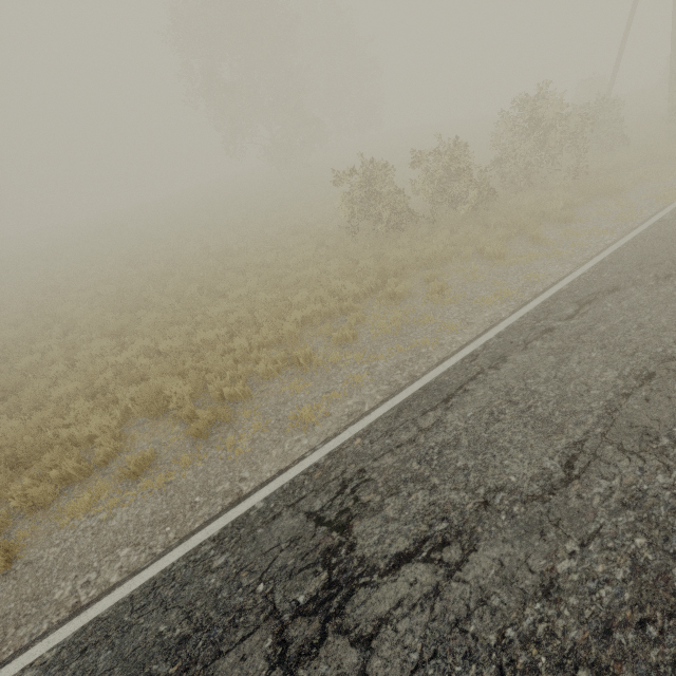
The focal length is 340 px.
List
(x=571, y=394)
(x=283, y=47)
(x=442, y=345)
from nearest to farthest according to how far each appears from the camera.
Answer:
(x=571, y=394), (x=442, y=345), (x=283, y=47)

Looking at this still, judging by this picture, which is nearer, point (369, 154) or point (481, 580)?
point (481, 580)

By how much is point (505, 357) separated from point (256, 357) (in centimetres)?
511

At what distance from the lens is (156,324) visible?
9.83m

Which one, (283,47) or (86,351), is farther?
(283,47)

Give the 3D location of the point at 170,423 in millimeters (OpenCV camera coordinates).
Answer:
(-3316, 1684, 6695)

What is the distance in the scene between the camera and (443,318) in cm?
764

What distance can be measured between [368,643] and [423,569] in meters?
0.83

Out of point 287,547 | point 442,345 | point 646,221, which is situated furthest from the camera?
point 646,221

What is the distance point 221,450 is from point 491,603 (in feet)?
14.4

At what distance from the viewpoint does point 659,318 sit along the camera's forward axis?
5.78m

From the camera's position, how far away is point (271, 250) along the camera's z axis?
14562 mm

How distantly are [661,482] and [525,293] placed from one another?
4.86m

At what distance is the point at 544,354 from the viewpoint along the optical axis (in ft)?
18.7

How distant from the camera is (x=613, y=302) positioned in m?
6.45

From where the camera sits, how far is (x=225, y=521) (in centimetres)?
453

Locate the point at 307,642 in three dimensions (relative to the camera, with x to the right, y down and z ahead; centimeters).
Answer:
(-29, 289, 321)

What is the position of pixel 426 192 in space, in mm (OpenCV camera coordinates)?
(3137, -5166, 12023)

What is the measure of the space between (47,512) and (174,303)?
7167mm

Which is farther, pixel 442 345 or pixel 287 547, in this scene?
pixel 442 345

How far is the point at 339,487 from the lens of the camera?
4.52 meters

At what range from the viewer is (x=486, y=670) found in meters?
2.79

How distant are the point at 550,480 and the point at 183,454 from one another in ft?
17.5
